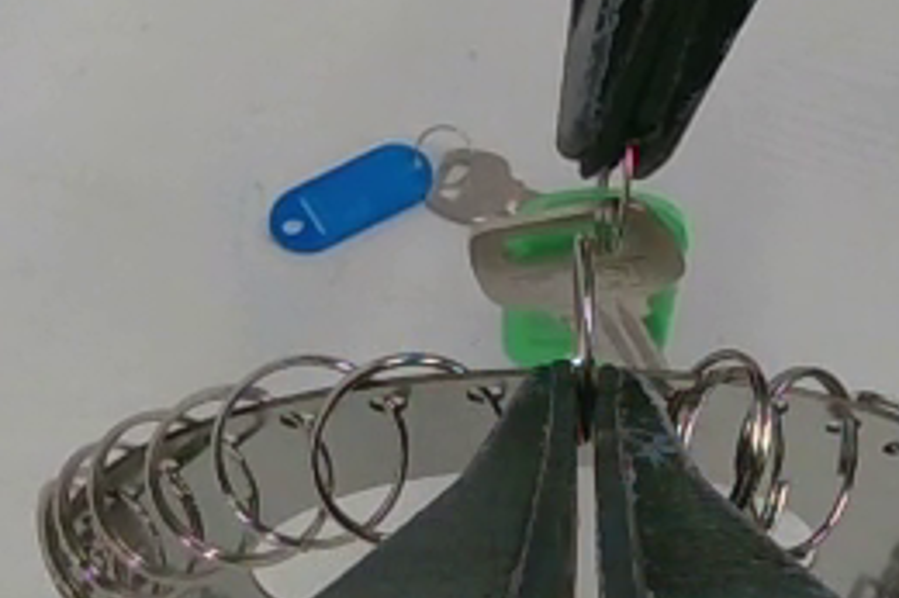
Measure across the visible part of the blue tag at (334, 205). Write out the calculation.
Real span ≈ 4.9 cm
Edges: (273, 236), (427, 159)
Span in the image = √((427 - 273)² + (236 - 159)²) = 172 px
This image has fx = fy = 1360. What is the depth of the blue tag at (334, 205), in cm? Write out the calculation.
Distance = focal length × real span / span in the image = 1360 × 4.9 / 172 = 38.7 cm
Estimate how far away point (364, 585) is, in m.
0.087
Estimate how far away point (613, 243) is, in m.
0.150
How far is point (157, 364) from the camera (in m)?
0.355
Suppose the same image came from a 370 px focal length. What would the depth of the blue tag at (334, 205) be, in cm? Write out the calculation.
Distance = focal length × real span / span in the image = 370 × 4.9 / 172 = 10.5 cm
